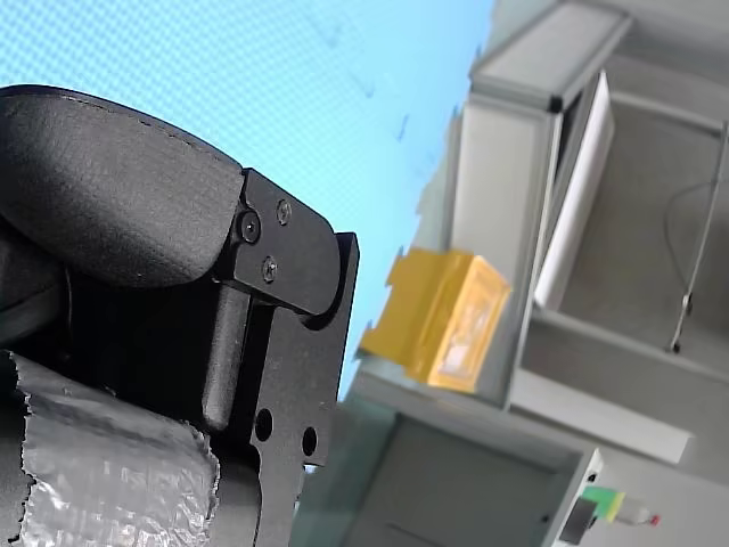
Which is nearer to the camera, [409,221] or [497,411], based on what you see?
[409,221]

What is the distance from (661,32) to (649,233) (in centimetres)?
56.4

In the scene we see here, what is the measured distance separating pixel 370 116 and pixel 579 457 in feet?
3.818

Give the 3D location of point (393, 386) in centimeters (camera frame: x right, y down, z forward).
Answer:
(12.4, 28.4, 149.4)

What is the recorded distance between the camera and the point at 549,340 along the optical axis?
2235 mm

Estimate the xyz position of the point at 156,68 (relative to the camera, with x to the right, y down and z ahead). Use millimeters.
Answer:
(-52, -50, 253)

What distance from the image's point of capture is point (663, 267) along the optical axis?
2.114m

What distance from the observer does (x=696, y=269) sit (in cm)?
204.3

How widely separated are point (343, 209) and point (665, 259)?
1940 mm

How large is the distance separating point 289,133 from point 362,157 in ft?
0.244

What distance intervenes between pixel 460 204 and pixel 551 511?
68.8 cm

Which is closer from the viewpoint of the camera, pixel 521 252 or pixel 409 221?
pixel 409 221

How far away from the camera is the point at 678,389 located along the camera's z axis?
6.710 feet

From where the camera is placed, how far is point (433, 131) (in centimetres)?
47.7

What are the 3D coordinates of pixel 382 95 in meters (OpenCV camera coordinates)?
(0.028, -0.065, 0.401)

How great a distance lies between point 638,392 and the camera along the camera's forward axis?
6.903 ft

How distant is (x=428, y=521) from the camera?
1.614 m

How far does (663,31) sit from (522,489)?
1309mm

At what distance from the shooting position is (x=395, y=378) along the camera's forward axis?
153.5cm

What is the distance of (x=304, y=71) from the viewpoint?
1.082 feet
